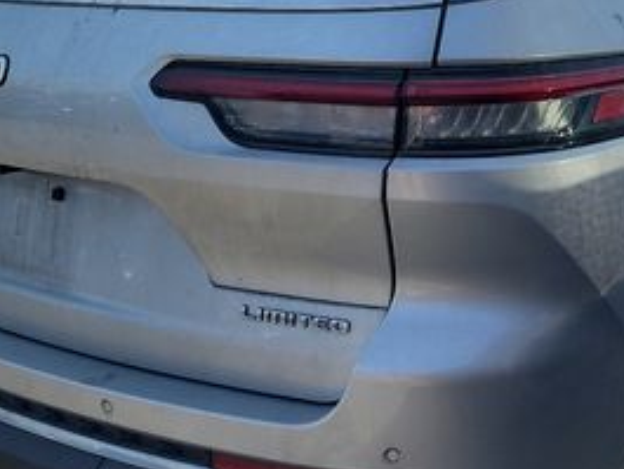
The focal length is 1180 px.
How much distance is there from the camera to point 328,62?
5.84 feet

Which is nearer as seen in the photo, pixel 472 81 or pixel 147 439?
pixel 472 81

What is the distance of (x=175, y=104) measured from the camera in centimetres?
191

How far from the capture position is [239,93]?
6.09 ft

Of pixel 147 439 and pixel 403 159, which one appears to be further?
pixel 147 439

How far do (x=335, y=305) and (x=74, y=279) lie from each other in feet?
1.82

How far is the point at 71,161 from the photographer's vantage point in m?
2.07

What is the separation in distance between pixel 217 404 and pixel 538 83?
0.73m

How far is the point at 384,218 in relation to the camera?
176 centimetres

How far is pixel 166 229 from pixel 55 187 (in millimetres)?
278

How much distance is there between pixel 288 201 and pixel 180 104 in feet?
0.81

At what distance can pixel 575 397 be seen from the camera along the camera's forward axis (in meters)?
1.81

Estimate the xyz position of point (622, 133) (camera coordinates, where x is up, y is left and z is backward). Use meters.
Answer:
(0.16, -0.50, -1.85)

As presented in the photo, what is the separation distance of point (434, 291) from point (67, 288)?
0.74m

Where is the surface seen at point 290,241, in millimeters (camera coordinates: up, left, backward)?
(-10, 31, -1848)

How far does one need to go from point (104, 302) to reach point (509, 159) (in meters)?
0.79

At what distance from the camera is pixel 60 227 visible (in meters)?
2.19

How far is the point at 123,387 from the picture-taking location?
2.06 metres

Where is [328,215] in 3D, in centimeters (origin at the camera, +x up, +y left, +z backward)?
(3, -3, -180)

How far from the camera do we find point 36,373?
2.18 m
